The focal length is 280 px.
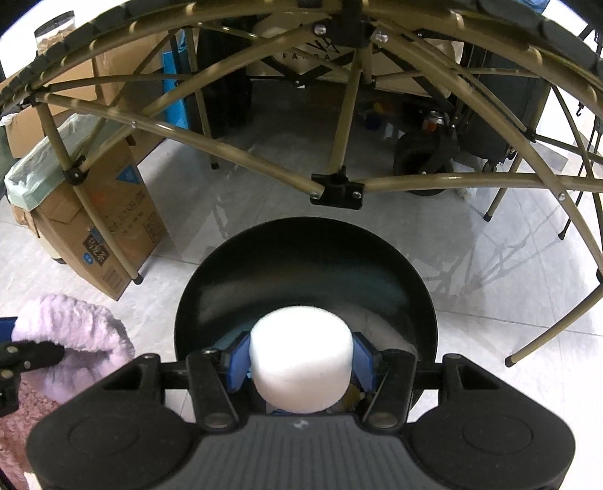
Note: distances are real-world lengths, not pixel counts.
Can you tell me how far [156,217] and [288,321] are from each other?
0.587m

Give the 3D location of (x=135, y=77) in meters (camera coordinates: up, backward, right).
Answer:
(0.346, -0.340, -0.296)

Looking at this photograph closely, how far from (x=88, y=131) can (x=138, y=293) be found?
357 mm

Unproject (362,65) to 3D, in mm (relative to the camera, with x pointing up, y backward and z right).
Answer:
(264, -280, 76)

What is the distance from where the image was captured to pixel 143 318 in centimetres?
50.6

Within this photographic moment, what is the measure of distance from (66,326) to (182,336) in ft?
0.351

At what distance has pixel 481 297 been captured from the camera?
53.1 centimetres

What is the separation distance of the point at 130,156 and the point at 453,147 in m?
0.712

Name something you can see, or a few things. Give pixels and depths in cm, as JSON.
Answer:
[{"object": "black bin", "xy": [305, 264], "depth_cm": 31.1}]

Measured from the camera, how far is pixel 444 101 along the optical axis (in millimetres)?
518

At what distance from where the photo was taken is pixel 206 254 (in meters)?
0.597

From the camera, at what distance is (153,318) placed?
0.507 metres

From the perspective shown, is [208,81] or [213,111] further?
[213,111]

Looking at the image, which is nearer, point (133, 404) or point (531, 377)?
point (133, 404)

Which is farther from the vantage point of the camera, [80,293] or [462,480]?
[80,293]

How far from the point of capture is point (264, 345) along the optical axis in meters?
0.118

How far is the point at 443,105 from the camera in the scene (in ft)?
1.726

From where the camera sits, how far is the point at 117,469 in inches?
1.31
